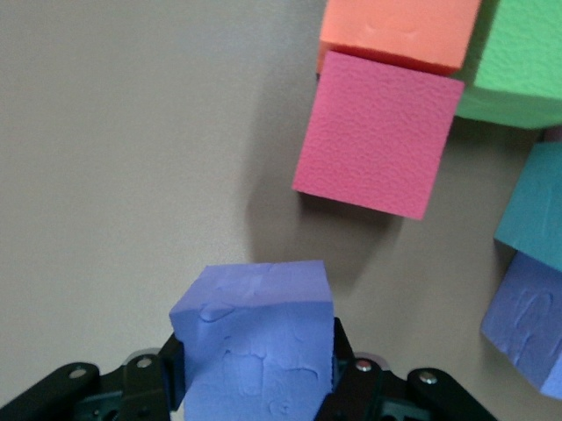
From where the picture was taken, the spot at (x=58, y=392) is about 96 mm away.
The photo places the purple block seen at (x=255, y=343) at a depth of 123 mm.
The camera is separated from the spot at (x=54, y=330) by 247 mm.
Between the spot at (x=425, y=96) and the spot at (x=530, y=341), the one more in the foreground is the spot at (x=425, y=96).
Looking at the spot at (x=190, y=387) and the spot at (x=227, y=182), the one further back is the spot at (x=227, y=182).
Measured from the camera, the spot at (x=236, y=351) is 124 mm away.
As the crow flies, the purple block seen at (x=255, y=343) to the spot at (x=54, y=330) is 204 mm.
